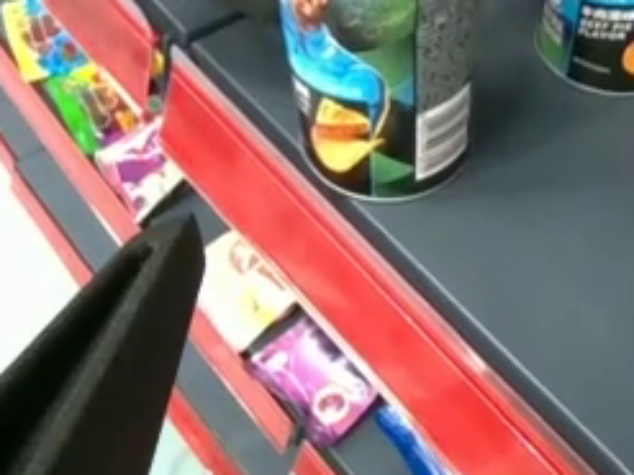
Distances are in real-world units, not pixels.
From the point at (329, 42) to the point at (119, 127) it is 705 mm.
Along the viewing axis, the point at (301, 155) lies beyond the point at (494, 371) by 61 mm.
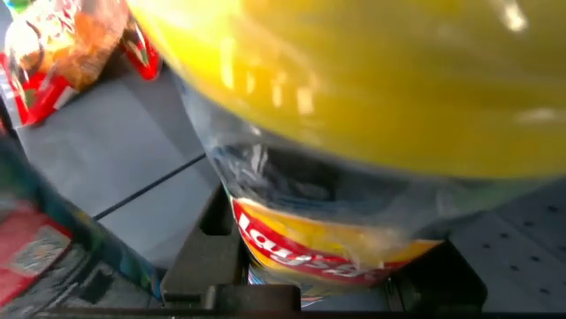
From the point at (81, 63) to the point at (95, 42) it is 33 mm.
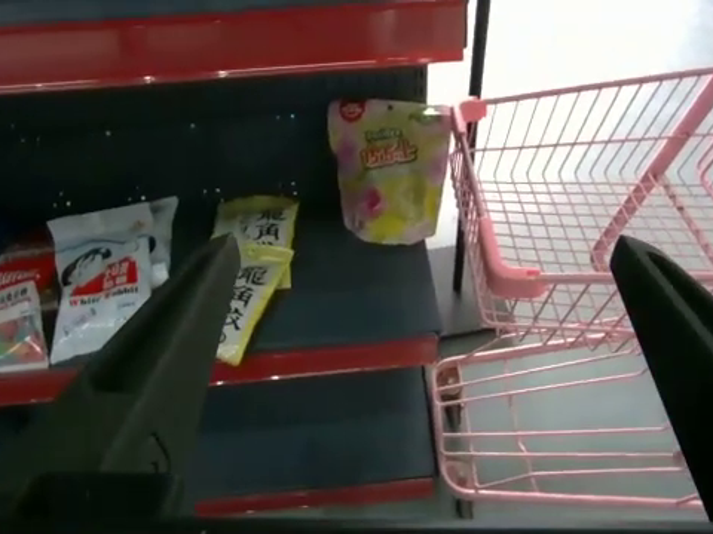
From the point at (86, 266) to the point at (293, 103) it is 369 mm.
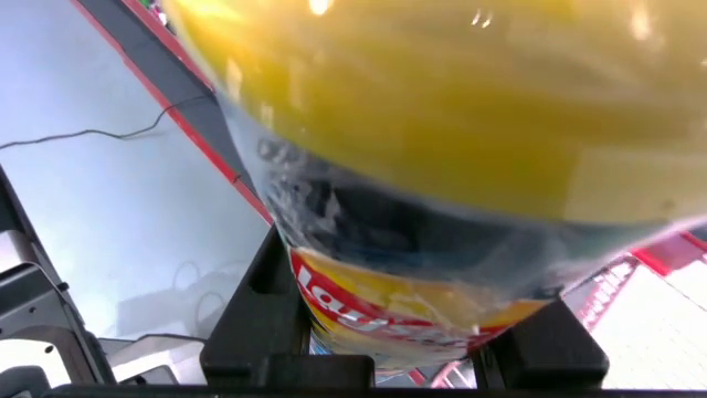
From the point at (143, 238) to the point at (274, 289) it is 1359 mm.
